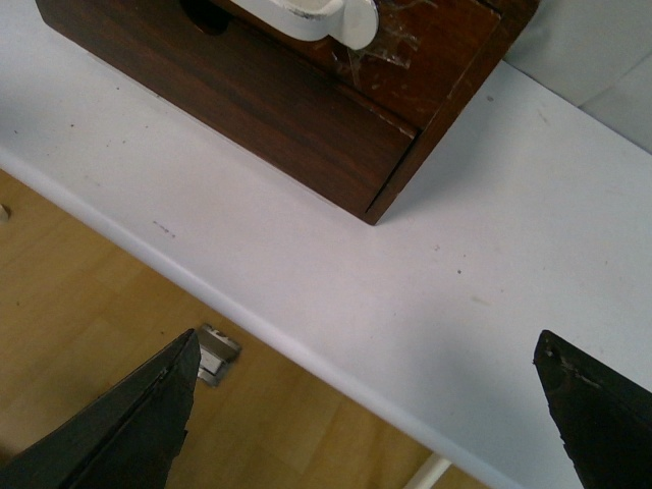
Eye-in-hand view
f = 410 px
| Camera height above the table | 29.2 centimetres |
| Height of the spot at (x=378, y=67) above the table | 14.1 centimetres |
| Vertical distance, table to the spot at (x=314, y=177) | 2.3 centimetres |
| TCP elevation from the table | 19.8 centimetres |
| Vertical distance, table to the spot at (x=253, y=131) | 3.3 centimetres |
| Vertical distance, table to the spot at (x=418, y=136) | 11.3 centimetres |
